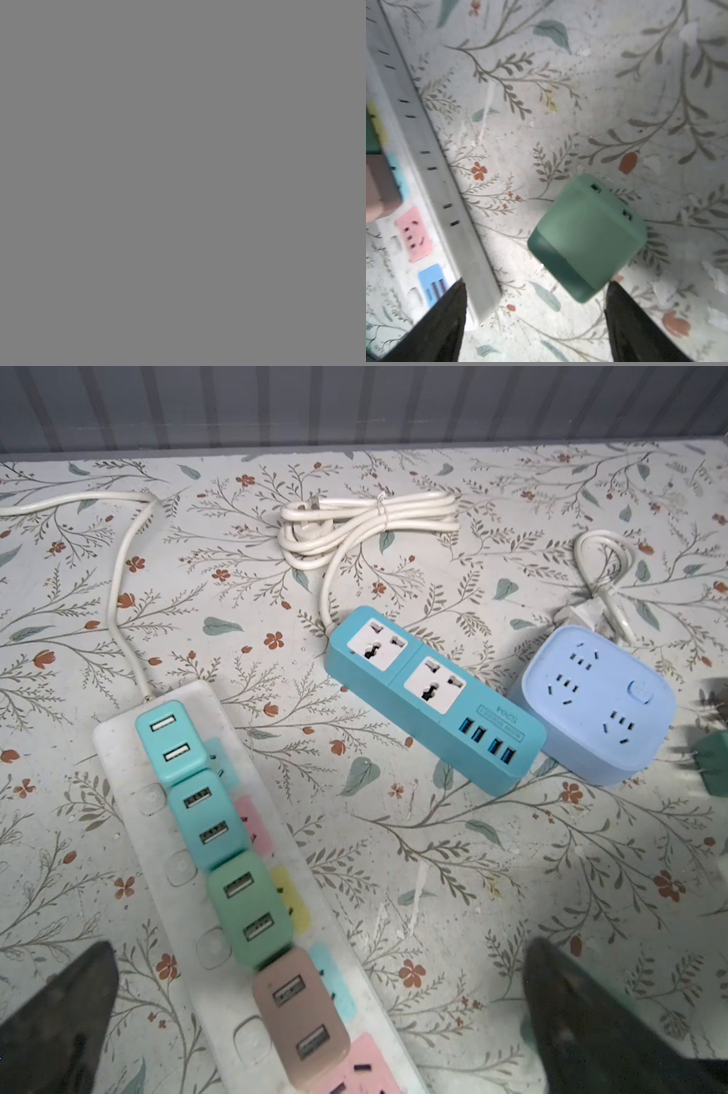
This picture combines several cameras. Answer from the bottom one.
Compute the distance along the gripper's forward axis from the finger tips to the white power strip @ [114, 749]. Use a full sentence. In the pointing direction, the distance still to close between the jaws and the white power strip @ [114, 749] is 15.5cm.
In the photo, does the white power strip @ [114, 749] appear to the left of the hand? Yes
